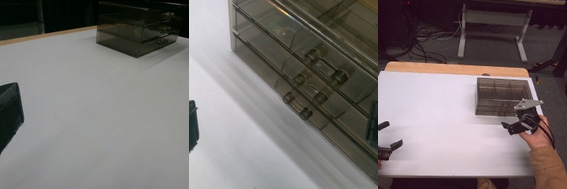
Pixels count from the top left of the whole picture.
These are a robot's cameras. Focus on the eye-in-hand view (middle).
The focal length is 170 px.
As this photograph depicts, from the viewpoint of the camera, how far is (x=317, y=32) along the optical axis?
0.124 meters

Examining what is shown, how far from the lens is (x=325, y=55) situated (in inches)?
5.18

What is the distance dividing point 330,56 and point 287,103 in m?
0.078

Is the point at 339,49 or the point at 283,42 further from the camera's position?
the point at 283,42

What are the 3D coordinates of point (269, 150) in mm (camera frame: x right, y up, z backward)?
(-15, -58, -177)

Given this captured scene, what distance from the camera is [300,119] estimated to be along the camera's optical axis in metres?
0.201

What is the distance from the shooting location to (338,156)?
19.0 centimetres

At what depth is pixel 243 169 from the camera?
162 mm

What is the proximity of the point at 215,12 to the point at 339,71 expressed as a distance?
0.716 feet

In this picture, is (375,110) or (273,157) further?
(273,157)

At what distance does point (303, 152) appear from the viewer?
183 millimetres

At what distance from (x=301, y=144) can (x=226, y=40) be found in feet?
0.553

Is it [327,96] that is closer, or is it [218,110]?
[327,96]

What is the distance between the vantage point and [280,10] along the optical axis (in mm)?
133

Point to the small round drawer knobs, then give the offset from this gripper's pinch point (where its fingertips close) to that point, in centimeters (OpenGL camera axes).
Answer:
[320, 98], offset (3.6, 0.3, -5.1)

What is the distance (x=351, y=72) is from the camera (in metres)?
0.125

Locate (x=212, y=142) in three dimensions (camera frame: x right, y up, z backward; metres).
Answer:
(-0.072, -0.049, -0.167)

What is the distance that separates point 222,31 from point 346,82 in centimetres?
18.9
